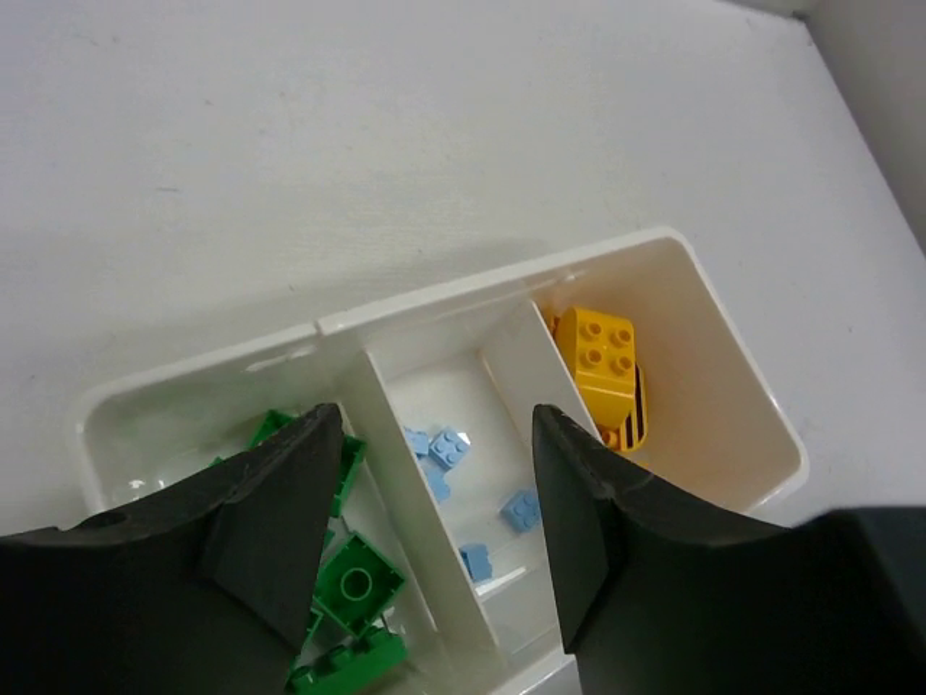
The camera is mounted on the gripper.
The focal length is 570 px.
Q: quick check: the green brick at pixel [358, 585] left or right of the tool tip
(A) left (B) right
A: (A)
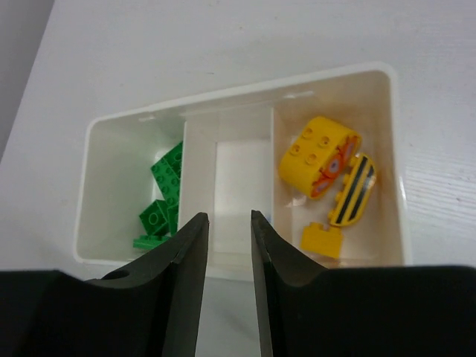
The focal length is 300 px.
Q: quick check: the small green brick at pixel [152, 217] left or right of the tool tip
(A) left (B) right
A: (A)
